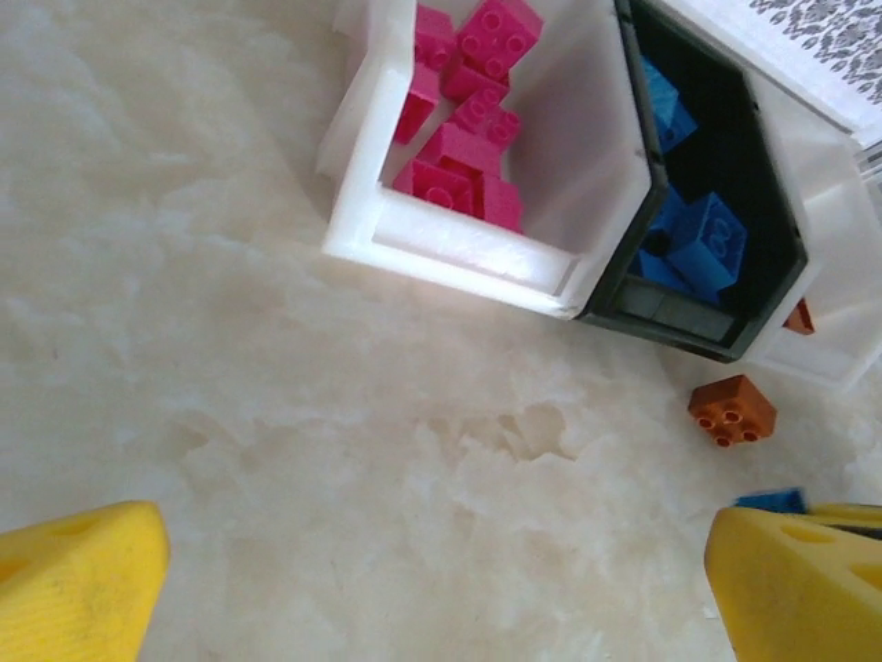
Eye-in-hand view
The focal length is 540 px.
To line up with the bright blue brick at (709, 240), the gripper must shift right.
The gap from the gripper tips to the orange-brown brick at (731, 407) is around 25.5cm.
The scene depth at the bright blue brick at (709, 240) is 28.1cm.
